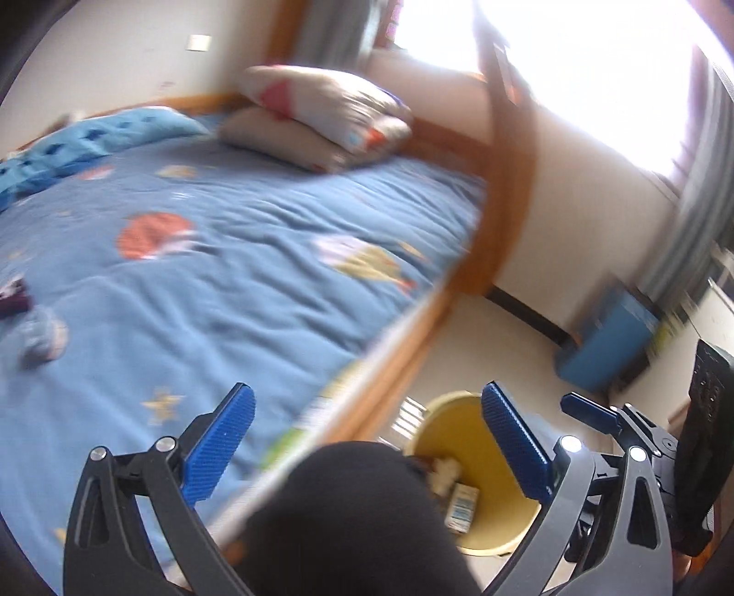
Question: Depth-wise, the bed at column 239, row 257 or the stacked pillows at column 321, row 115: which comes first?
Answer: The bed.

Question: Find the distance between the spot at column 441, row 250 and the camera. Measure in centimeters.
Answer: 51.7 centimetres.

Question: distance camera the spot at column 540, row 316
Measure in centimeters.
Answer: 113.0 centimetres.

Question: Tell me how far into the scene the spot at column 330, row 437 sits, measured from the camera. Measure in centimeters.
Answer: 26.9 centimetres.

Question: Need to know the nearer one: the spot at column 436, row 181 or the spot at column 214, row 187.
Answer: The spot at column 214, row 187.

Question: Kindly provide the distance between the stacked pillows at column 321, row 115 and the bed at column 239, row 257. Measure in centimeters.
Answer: 53.5 centimetres.

